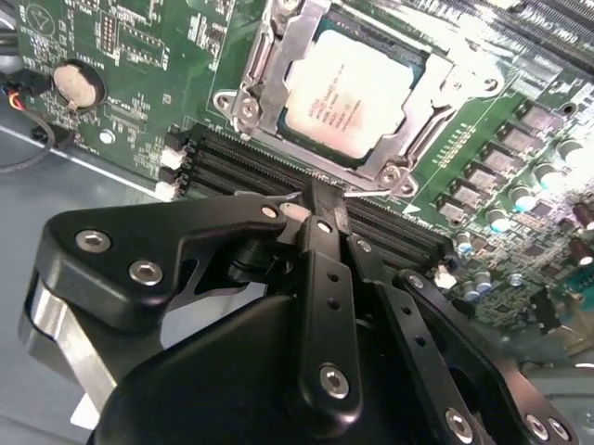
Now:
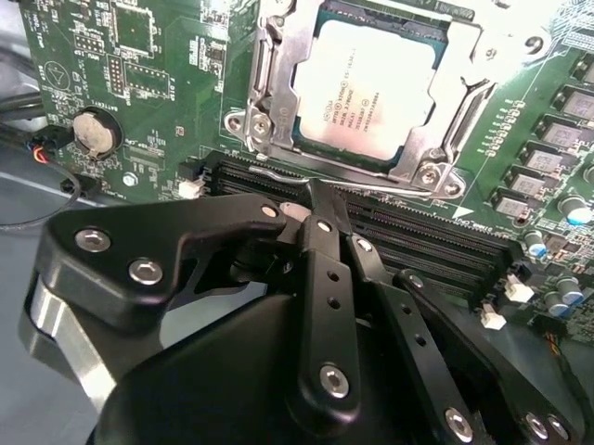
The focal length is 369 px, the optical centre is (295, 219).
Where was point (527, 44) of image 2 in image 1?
[485, 82]
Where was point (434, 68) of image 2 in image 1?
[411, 88]
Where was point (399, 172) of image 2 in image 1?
[366, 170]
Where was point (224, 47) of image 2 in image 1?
[224, 30]
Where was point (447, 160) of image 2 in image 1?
[407, 166]
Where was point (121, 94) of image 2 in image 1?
[110, 53]
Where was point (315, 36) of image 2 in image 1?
[313, 40]
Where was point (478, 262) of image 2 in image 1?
[416, 252]
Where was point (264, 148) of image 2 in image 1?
[248, 129]
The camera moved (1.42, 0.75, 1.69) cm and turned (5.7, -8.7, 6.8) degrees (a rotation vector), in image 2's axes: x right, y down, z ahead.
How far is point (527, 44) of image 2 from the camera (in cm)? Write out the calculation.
Same point in image 1: (485, 82)
Lens distortion: small
Corrected for the turn = (485, 82) rotated by (-5.7, 8.7, -6.8) degrees = (536, 86)
Disparity in y = 86 - 44 = 42 px
Pixels from centre = 86 - 219 = -133 px
Depth = (focal length * move down - pixels from centre * move ahead) / disparity = (369 * 0.75 - (-133) * 1.69) / 42 = (276.75 - (-224.77)) / 42 = 501.52 / 42 = 11.9 cm
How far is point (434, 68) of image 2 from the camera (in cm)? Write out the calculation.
Same point in image 1: (411, 88)
Lens distortion: small
Corrected for the turn = (411, 88) rotated by (-5.7, 8.7, -6.8) degrees = (456, 105)
Disparity in y = 105 - 68 = 37 px
Pixels from centre = 105 - 219 = -114 px
Depth = (focal length * move down - pixels from centre * move ahead) / disparity = (369 * 0.75 - (-114) * 1.69) / 37 = (276.75 - (-192.66)) / 37 = 469.41 / 37 = 12.7 cm
